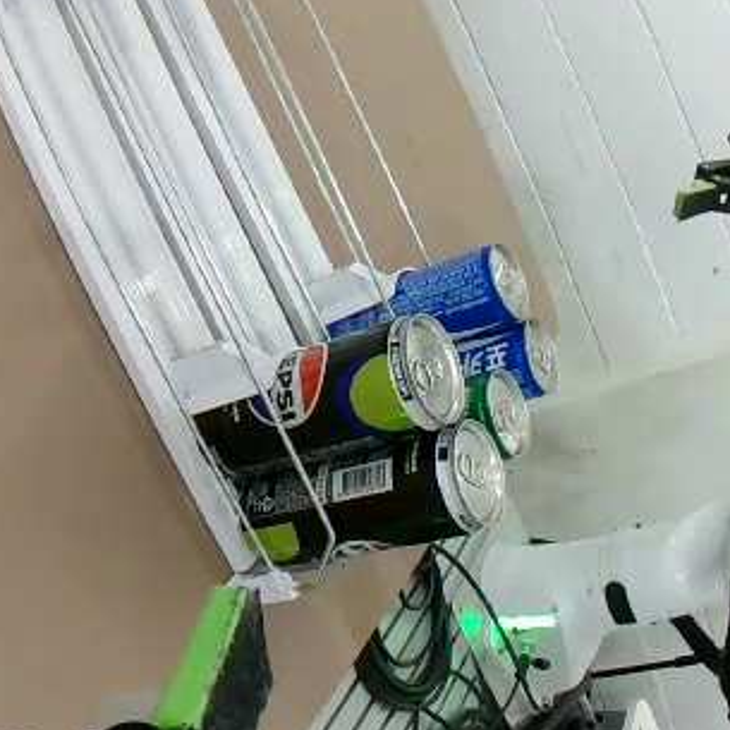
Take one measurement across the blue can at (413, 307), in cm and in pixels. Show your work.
Actual span ≈ 13.8 cm
Edges: (327, 329), (525, 279)
Span in pixels = √((525 − 327)² + (329 − 279)²) = 204 px
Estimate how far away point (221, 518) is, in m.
0.454
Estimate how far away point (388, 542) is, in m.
0.419
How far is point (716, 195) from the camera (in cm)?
62.6
